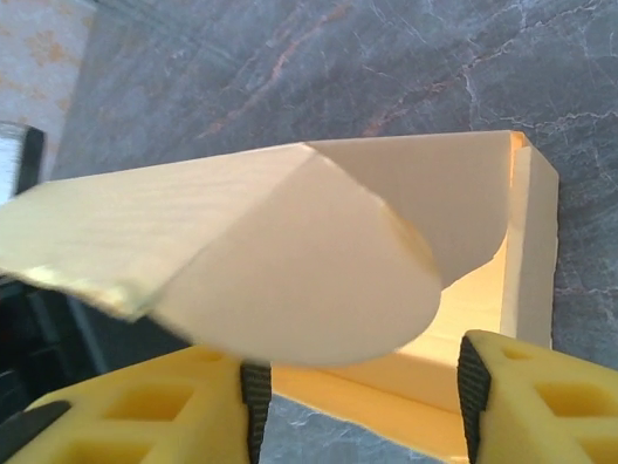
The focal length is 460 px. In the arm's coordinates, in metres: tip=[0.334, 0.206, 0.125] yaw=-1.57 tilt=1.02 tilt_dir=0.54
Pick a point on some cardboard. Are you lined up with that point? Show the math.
Cardboard: at (295, 253)
Spot straight below the gripper: (549, 352)
Error right in the picture ~ 0.014 m (measured parallel to the ground, though from here the point appears left of the landing spot)
Error up in the picture ~ 0.013 m
Picture right, in the arm's axes = (cos(yaw), sin(yaw)) = (cos(-1.57), sin(-1.57)) = (0.001, -1.000)
Picture up, in the arm's axes = (-sin(yaw), cos(yaw)) = (1.000, 0.001)
Move = error right * picture right + error up * picture up = 0.014 * (0.001, -1.000) + 0.013 * (1.000, 0.001) = (0.013, -0.014) m
Goal = tip + move = (0.334, 0.206) + (0.013, -0.014) = (0.347, 0.192) m
Distance to move = sqrt(0.013**2 + (-0.014)**2) = 0.019 m
Lined up (within 0.02 m)? 0.019 < 0.02, so yes
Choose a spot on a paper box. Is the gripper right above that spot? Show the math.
Paper box: at (399, 394)
Spot straight below the gripper: (549, 352)
Error right in the picture ~ -0.065 m
Error up in the picture ~ -0.017 m
Picture right, in the arm's axes = (cos(yaw), sin(yaw)) = (cos(-1.57), sin(-1.57)) = (0.001, -1.000)
Picture up, in the arm's axes = (-sin(yaw), cos(yaw)) = (1.000, 0.001)
Move = error right * picture right + error up * picture up = -0.065 * (0.001, -1.000) + (-0.017) * (1.000, 0.001) = (-0.017, 0.065) m
Goal = tip + move = (0.334, 0.206) + (-0.017, 0.065) = (0.317, 0.271) m
Distance to move = sqrt((-0.017)**2 + 0.065**2) = 0.067 m
Lined up (within 0.02 m)? 0.067 >= 0.02, so no
